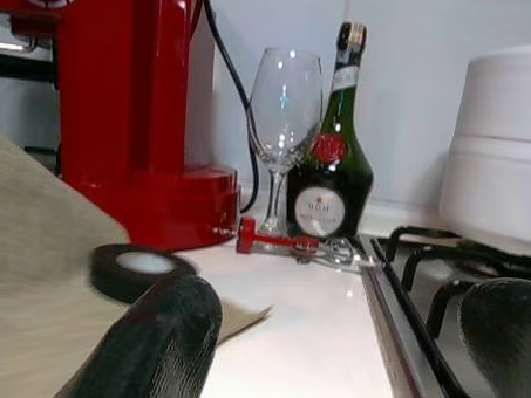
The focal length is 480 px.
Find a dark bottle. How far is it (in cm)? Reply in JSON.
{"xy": [331, 185], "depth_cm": 50.1}
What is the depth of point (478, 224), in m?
0.430
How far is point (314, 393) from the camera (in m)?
0.227
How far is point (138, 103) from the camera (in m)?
0.411
